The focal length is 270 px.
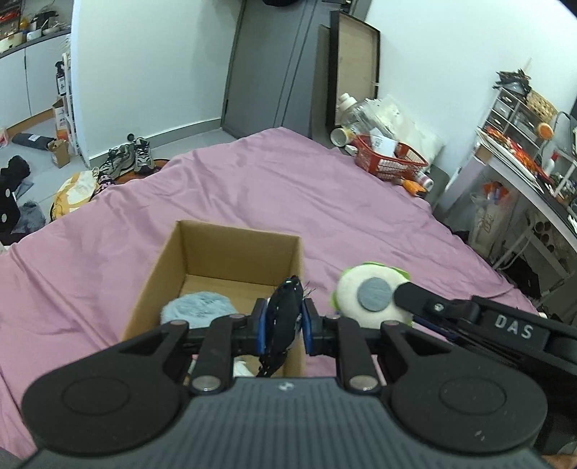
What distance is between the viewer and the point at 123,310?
0.985 feet

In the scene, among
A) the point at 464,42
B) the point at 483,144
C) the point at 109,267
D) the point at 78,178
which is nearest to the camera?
the point at 109,267

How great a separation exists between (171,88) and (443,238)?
1.47 metres

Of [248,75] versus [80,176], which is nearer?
[80,176]

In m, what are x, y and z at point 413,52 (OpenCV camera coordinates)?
(0.507, -0.744, 0.781)

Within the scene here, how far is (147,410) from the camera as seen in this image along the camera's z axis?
0.148 feet

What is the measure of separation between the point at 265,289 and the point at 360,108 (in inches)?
27.03

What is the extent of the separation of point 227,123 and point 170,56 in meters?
0.66

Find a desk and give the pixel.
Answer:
[533, 194]

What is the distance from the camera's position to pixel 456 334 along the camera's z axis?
113 millimetres

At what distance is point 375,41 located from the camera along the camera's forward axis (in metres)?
0.83

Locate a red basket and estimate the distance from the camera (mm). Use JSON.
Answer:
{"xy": [391, 158], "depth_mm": 635}

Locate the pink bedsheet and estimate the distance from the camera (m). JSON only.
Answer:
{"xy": [252, 187], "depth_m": 0.523}

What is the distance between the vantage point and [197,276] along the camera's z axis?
14.36 inches

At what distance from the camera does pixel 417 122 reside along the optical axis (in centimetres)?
91.9

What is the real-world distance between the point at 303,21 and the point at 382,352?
142.3cm

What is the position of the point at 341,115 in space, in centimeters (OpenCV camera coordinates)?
(18.3, -40.4, 79.1)

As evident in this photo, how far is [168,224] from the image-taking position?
0.41 meters

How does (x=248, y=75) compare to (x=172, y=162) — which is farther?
(x=248, y=75)

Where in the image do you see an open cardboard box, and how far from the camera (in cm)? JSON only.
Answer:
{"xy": [230, 249], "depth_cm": 33.1}

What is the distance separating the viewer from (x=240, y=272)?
35.6 centimetres
